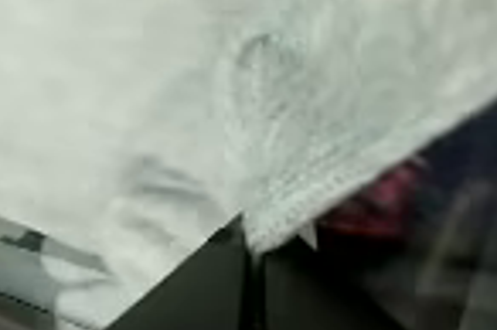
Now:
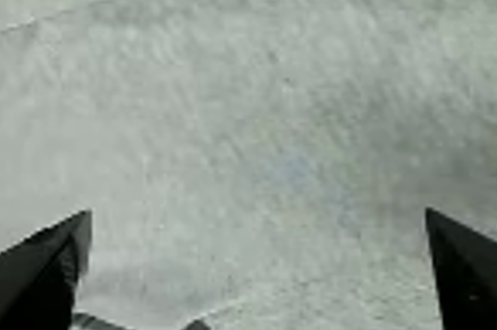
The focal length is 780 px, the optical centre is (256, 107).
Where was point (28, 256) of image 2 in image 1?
on the gripper
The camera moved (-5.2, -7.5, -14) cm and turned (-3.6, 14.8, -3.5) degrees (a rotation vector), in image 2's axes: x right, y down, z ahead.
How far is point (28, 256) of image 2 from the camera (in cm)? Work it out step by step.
In image 1: it moves with the camera, so can't triangulate
Estimated depth ≈ 16.4 cm
